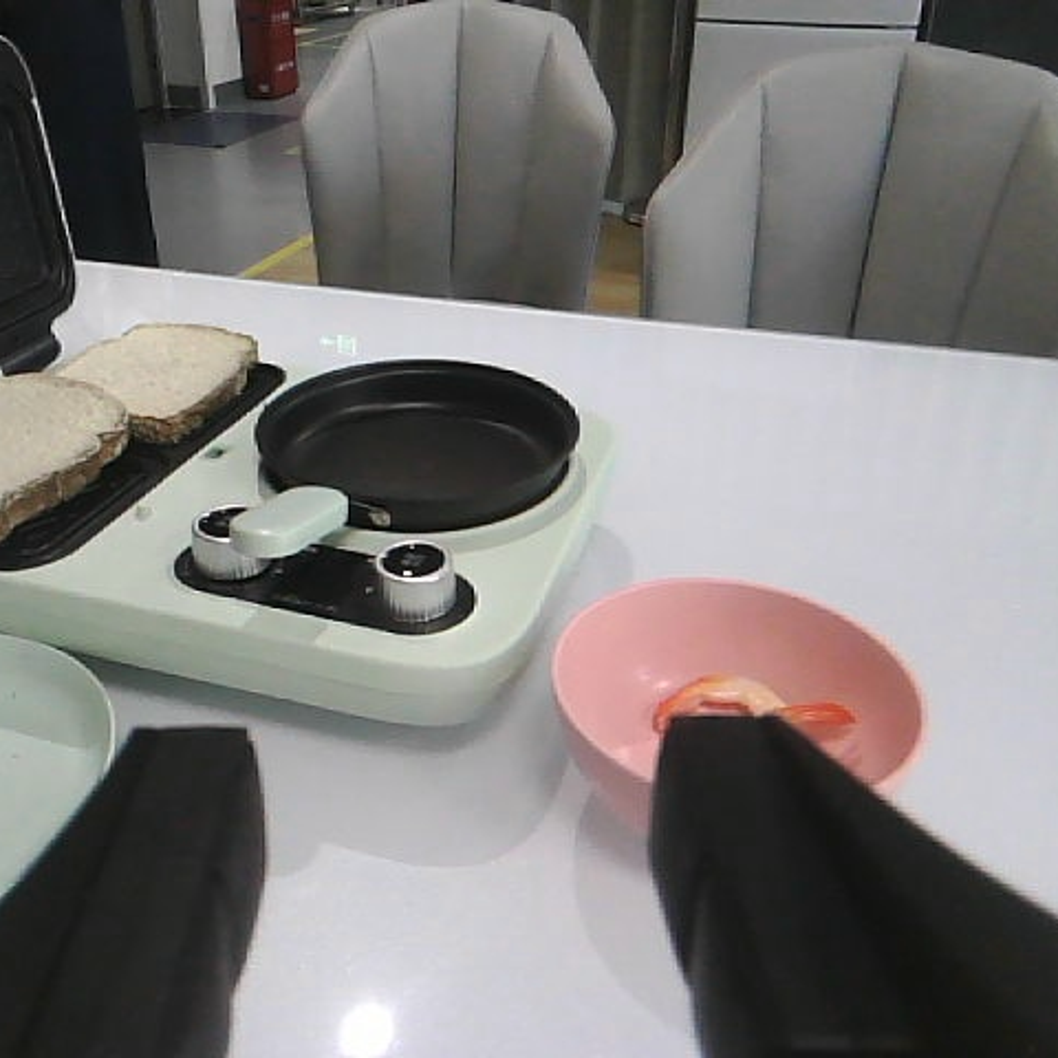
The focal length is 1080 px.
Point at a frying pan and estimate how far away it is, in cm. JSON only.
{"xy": [430, 446], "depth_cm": 57.8}
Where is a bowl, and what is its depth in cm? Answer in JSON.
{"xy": [651, 638], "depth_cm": 45.3}
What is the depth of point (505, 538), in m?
0.487
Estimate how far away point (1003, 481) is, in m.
0.659
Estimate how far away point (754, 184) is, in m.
1.261
